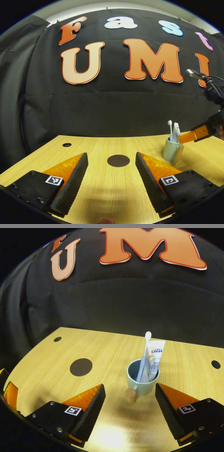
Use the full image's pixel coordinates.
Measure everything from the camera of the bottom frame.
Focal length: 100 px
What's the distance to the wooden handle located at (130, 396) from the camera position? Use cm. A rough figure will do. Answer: 18 centimetres
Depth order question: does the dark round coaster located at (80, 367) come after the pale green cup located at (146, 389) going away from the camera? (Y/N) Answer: Y
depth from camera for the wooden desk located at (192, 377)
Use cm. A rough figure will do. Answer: 24 centimetres
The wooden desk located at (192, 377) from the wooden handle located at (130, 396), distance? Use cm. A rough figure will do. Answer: 25 centimetres
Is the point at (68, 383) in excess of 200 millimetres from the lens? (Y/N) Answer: Y
